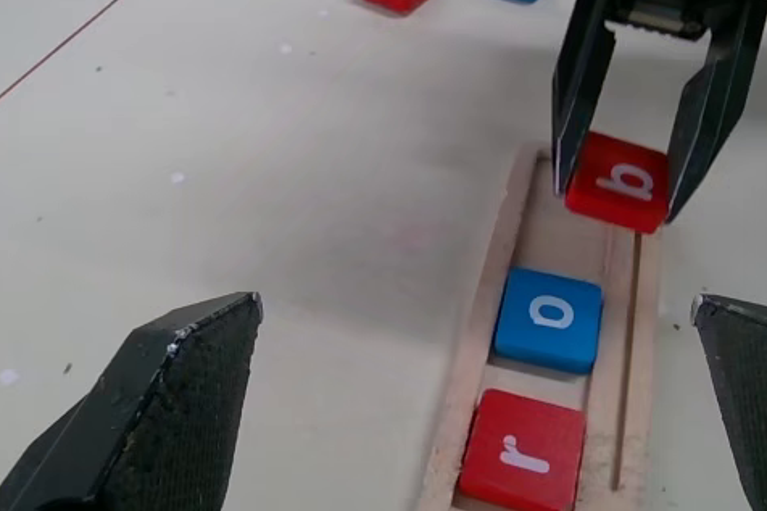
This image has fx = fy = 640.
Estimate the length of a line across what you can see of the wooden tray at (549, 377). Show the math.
Physical size ≈ 5.9 cm
Edge pixels: (456, 354), (650, 403)
Apparent size = √((650 - 456)² + (403 - 354)²) = 200 px
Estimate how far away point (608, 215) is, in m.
0.208
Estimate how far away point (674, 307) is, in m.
0.212
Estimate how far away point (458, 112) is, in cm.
26.8
